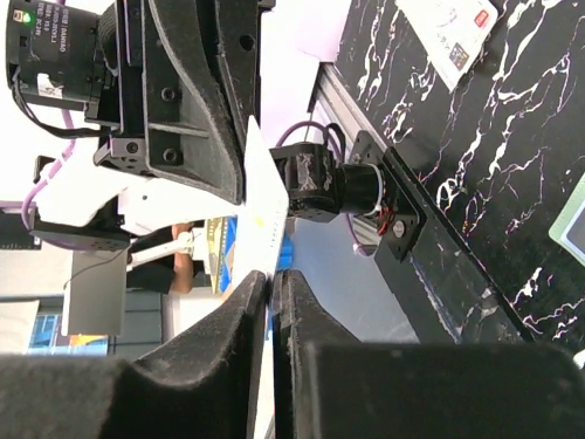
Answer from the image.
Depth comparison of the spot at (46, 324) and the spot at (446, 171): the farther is the spot at (46, 324).
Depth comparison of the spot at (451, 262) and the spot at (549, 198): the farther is the spot at (451, 262).
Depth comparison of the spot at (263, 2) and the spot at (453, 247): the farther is the spot at (453, 247).
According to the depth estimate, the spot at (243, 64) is 8 inches from the camera.
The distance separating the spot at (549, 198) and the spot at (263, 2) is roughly 10 inches.
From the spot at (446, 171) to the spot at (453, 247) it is 3 inches.
